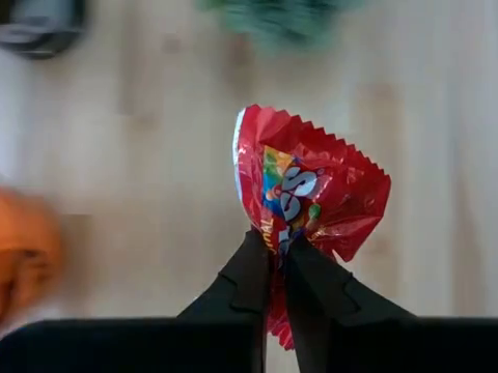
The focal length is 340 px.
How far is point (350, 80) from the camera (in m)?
0.308
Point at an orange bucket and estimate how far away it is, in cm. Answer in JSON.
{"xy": [1, 224], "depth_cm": 20.9}
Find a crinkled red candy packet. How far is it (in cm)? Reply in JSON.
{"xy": [312, 187], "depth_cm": 9.9}
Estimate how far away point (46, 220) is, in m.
0.294
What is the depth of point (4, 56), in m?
0.327
